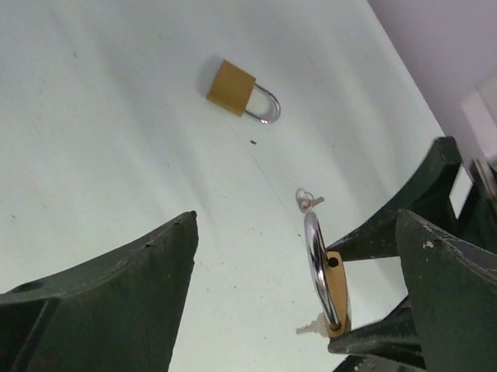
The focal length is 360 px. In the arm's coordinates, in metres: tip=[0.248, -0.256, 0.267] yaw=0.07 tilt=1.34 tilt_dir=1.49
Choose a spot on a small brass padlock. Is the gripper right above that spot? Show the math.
Small brass padlock: pixel (232, 87)
Going straight down, the gripper lands at: (163, 287)
Offset right in the picture ≈ 0.045 m
Offset up in the picture ≈ 0.248 m
Picture right, in the arm's axes = (cos(yaw), sin(yaw)) = (cos(0.07), sin(0.07)) = (0.998, 0.070)
Picture up, in the arm's axes = (-sin(yaw), cos(yaw)) = (-0.070, 0.998)
Move = offset right × picture right + offset up × picture up = 0.045 × (0.998, 0.070) + 0.248 × (-0.070, 0.998) = (0.028, 0.251) m
Goal = tip + move = (0.248, -0.256) + (0.028, 0.251) = (0.276, -0.005) m
Distance to move = √(0.028² + 0.251²) = 0.253 m
Lined up (within 0.02 m)? 0.253 ≥ 0.02, so no
